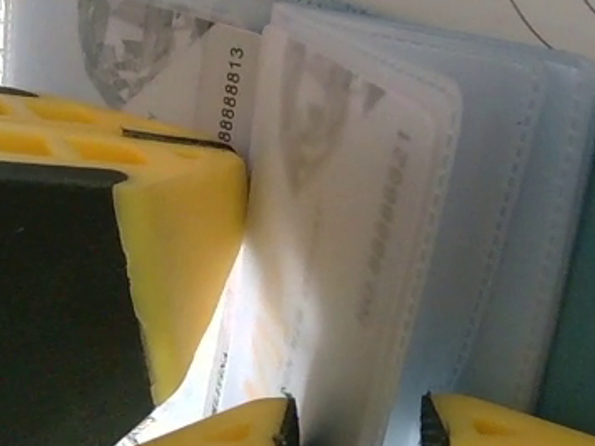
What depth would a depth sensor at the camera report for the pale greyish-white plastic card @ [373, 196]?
3.2 inches

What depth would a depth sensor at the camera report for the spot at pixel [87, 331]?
3.4 inches

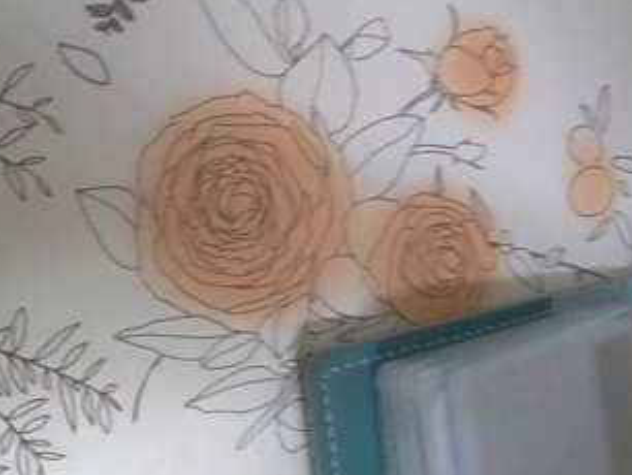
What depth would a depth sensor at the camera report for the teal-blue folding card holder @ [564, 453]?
6.2 inches

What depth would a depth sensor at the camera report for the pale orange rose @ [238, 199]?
5.6 inches

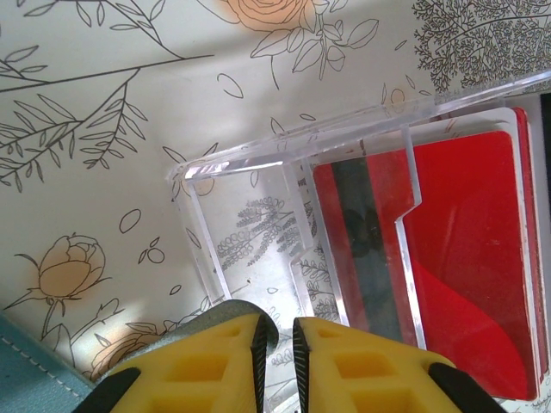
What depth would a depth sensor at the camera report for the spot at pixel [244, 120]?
4.6 inches

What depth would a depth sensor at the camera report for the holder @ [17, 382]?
3.5 inches

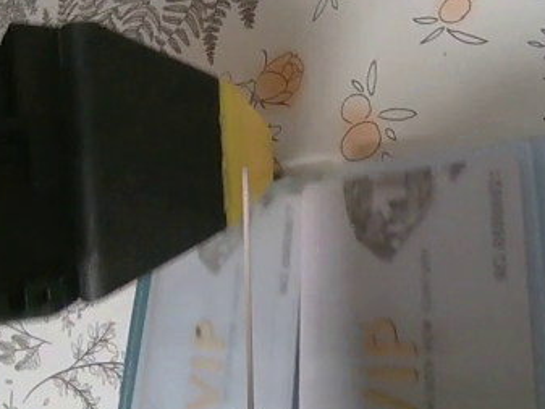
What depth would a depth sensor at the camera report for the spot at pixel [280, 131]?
7.8 inches

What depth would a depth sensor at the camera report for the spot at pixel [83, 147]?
5.1 inches

